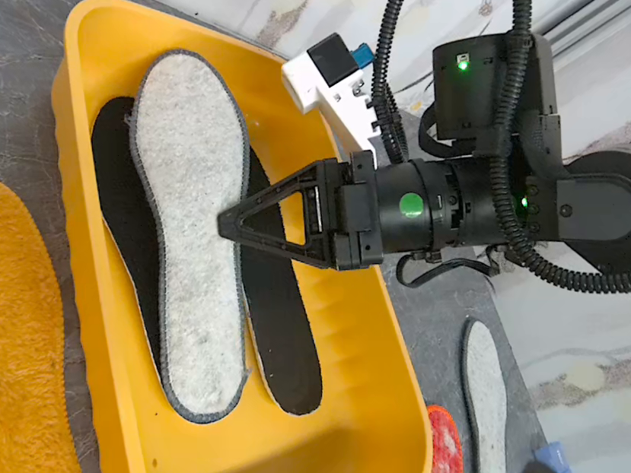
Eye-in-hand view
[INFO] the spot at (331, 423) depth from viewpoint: 421 millimeters.
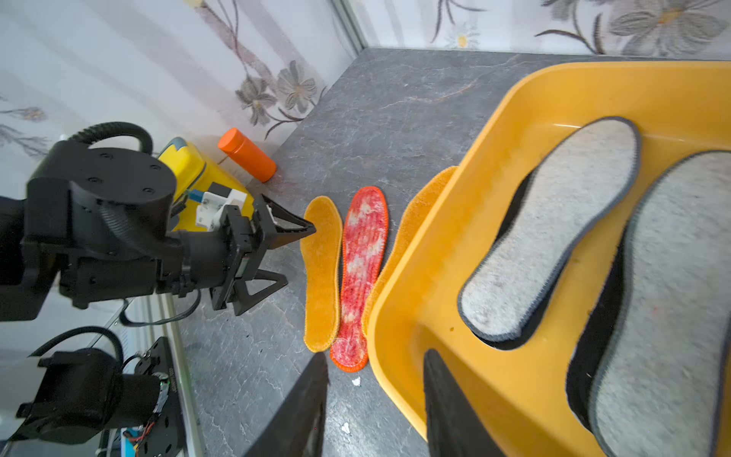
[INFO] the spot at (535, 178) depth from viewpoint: 283 millimeters.
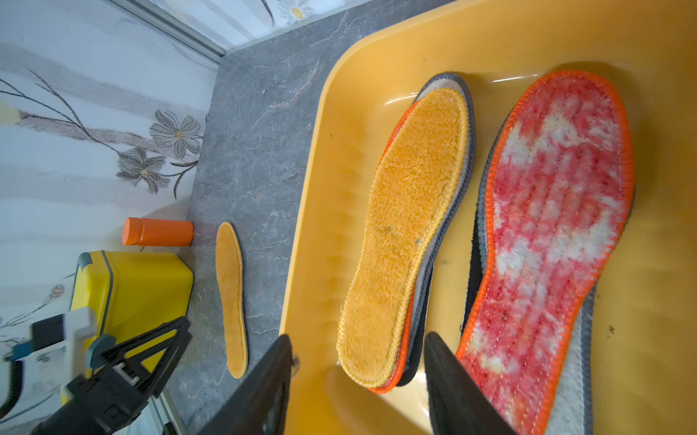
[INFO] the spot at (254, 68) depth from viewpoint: 477 millimeters.
